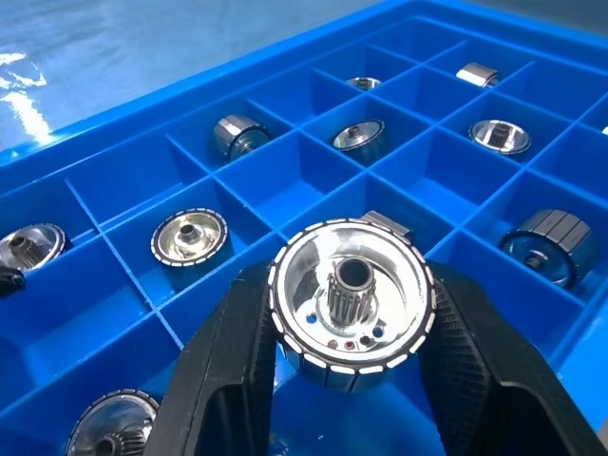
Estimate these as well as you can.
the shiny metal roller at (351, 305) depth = 7.7 cm.
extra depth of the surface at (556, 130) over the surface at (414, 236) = 2.9 cm.
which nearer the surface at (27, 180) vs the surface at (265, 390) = The surface at (265, 390).
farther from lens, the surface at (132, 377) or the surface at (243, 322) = The surface at (132, 377).
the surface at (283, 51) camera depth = 23.7 cm.
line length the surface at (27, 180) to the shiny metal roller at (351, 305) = 17.2 cm.
